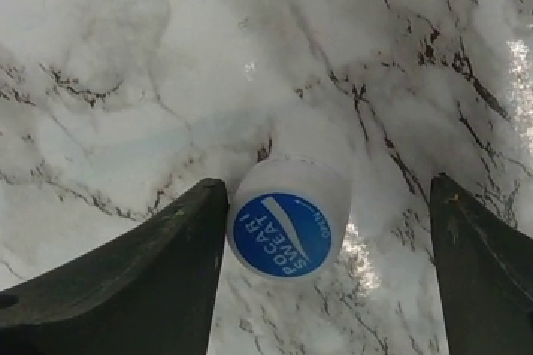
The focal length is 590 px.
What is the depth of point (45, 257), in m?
0.172
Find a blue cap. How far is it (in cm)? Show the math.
Position in the image: (281, 236)
Opposite edges: (237, 212), (328, 257)
Apparent span = sqrt((328 - 237)**2 + (257 - 212)**2) = 102 px
Real span ~ 2.3 cm
Depth = focal length * real span / apparent span = 590 * 2.3 / 102 = 13.3 cm
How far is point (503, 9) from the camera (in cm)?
13.4
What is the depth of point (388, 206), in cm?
15.5
